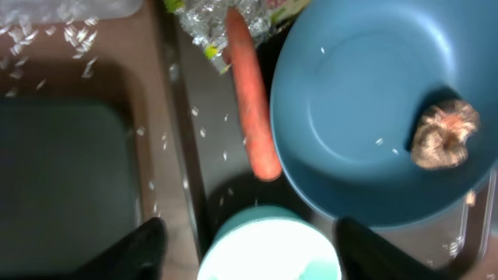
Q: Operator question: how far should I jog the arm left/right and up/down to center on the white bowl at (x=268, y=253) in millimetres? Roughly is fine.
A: 17 right, 125 down
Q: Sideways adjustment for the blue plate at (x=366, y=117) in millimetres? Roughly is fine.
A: 106 right
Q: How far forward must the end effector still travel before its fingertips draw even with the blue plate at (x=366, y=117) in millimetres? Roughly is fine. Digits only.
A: 144
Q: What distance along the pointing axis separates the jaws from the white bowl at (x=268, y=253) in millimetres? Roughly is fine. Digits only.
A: 93
